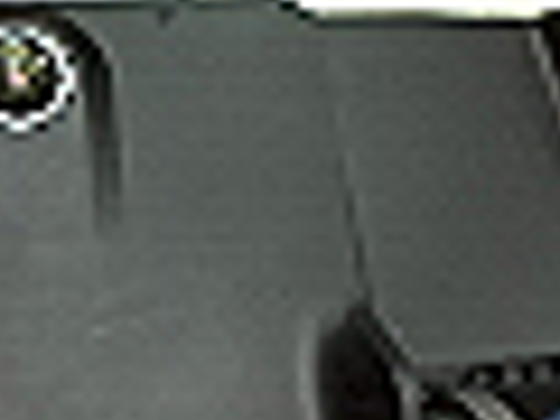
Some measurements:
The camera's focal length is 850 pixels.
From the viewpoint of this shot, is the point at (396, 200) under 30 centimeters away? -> no
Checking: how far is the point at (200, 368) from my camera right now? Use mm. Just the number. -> 432
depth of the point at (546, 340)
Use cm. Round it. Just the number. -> 51
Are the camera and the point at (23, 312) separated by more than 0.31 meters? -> yes
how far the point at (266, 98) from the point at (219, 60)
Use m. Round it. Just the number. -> 0.03
